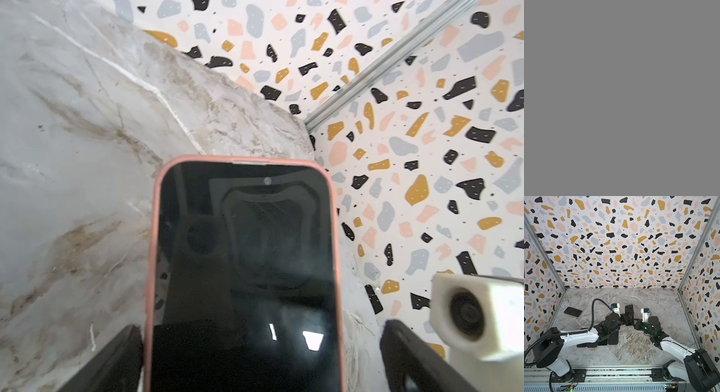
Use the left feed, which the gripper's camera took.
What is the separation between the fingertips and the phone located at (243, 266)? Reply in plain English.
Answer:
The phone located at (243, 266) sits 1.0 inches from the gripper's fingertips.
